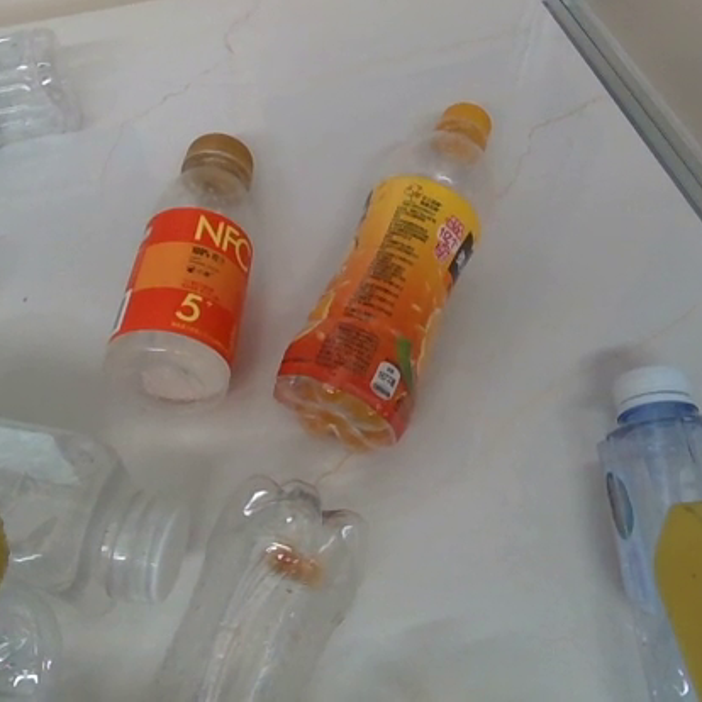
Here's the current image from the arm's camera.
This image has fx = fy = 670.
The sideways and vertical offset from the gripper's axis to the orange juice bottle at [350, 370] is 1.0 cm to the right and 8.1 cm down.
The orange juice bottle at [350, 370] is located 18.6 cm from the end effector's fingertips.
